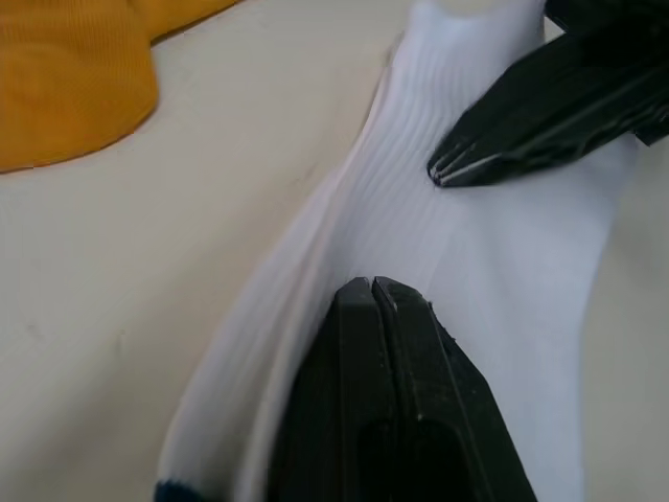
camera to the point at [515, 195] distance pls
a) 12.4 centimetres b) 6.5 centimetres c) 3.4 centimetres d) 1.8 centimetres
=> a
What distance separates the point at [168, 321] from the point at [375, 78]?
a) 5.8 centimetres b) 11.1 centimetres
=> b
Going by depth from the camera, is the point at [258, 231] the nearer one relative to the point at [322, 83]?
a) Yes b) No
=> a
How far away does the point at [237, 260] sit from the point where this was shot?
a) 10.1 centimetres b) 17.7 centimetres c) 5.7 centimetres d) 3.3 centimetres
=> a
Along the viewing direction, how far away is the point at [168, 321]?
a) 9.1 centimetres b) 4.9 centimetres
=> a
Find out if the point at [431, 212] is farther than 20 centimetres from the camera
a) No b) Yes
=> a
